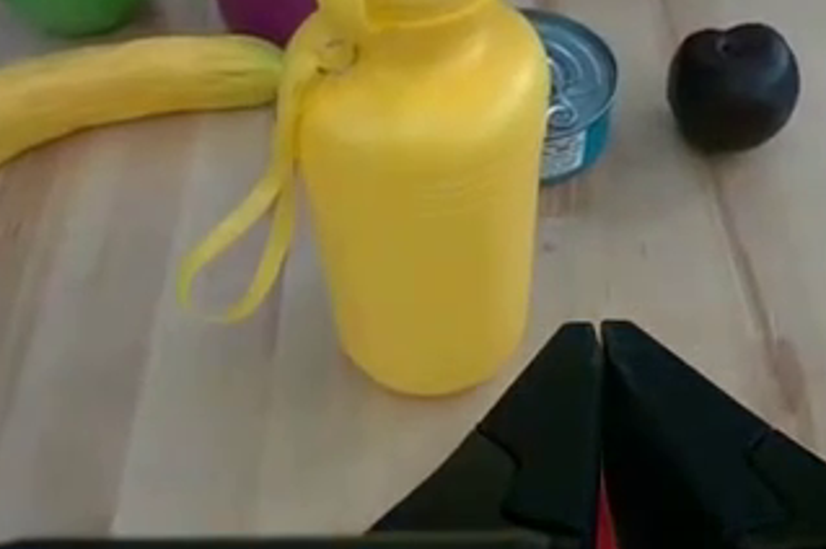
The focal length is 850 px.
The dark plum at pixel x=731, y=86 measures 0.055 meters across.
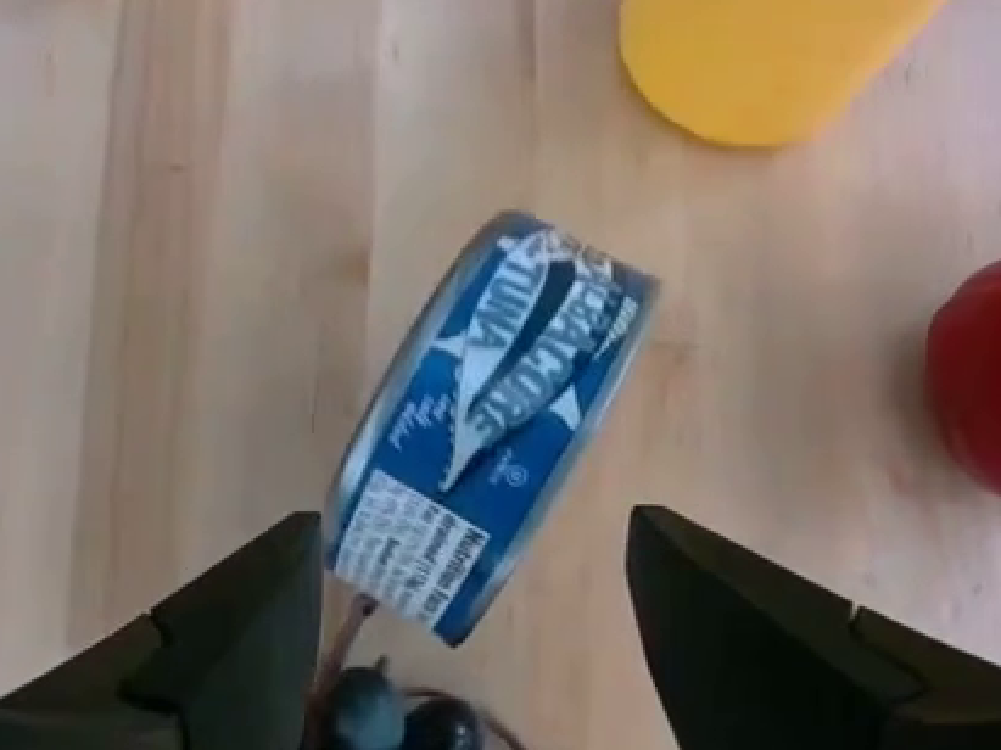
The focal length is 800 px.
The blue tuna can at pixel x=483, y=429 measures 0.032 meters across.
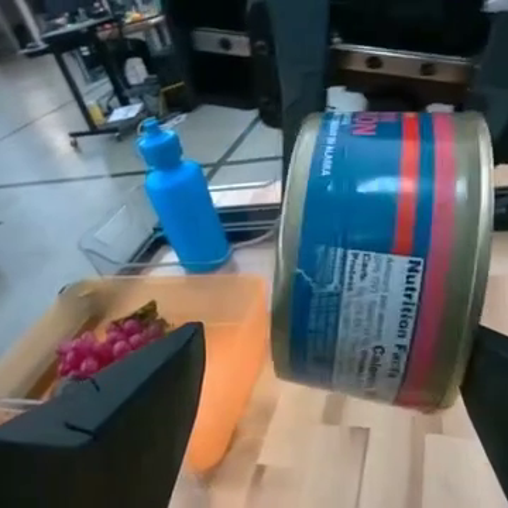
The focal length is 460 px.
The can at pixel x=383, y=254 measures 0.045 meters across.
